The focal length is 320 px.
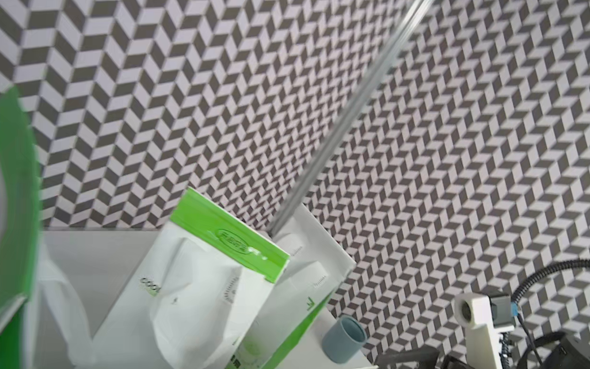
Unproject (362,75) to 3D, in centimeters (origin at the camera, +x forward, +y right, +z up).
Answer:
(82.5, 17.1, 23.8)

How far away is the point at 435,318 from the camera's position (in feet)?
2.25

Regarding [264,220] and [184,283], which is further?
[264,220]

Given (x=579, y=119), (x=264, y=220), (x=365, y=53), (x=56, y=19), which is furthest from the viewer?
(x=264, y=220)

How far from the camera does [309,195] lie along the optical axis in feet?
2.98

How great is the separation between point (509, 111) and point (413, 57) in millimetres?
240

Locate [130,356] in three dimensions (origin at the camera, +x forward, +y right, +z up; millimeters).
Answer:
(303, -161, -159)

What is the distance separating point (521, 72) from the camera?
654 millimetres

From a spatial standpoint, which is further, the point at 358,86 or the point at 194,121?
the point at 358,86

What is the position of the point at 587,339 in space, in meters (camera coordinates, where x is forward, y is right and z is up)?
(0.529, 0.556, -0.271)

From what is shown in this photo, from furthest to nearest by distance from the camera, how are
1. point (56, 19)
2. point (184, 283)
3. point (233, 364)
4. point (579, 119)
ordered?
1. point (579, 119)
2. point (233, 364)
3. point (56, 19)
4. point (184, 283)

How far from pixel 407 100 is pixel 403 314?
47.8 cm

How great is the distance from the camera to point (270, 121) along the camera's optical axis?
2.316 feet

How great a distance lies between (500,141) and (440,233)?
214mm

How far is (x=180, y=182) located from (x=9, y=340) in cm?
47.4

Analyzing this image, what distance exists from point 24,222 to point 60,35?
0.30m

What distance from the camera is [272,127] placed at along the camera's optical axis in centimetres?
72.3

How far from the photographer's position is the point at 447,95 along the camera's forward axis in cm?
72.8

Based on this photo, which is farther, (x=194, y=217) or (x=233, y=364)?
(x=233, y=364)

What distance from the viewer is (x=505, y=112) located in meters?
0.66

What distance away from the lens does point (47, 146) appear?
47.1 cm

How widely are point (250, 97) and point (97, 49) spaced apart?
251 millimetres

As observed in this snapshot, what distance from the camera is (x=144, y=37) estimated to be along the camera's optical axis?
1.572 feet
